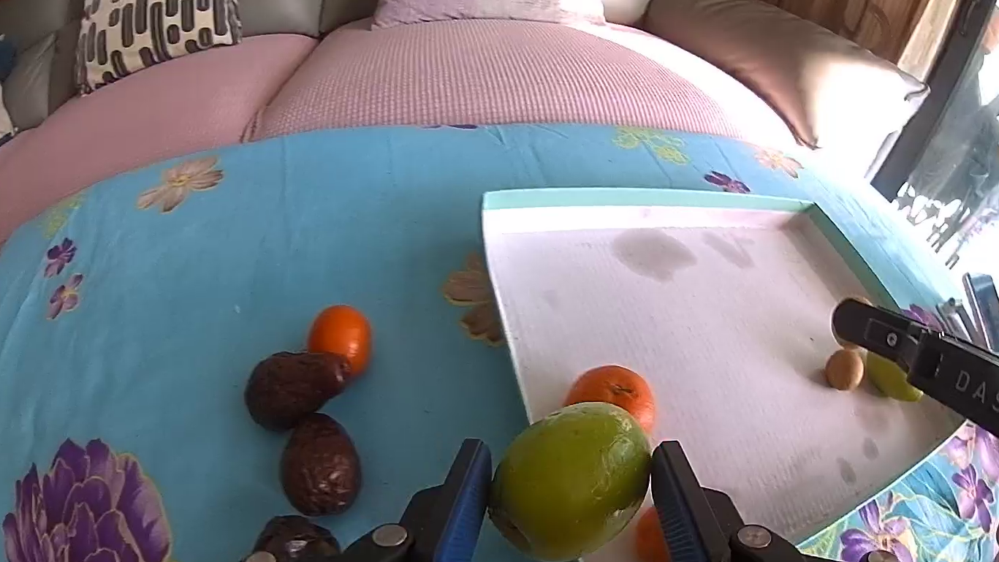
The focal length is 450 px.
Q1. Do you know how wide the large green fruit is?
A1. 4.6 centimetres.

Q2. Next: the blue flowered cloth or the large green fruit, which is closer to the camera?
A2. The large green fruit.

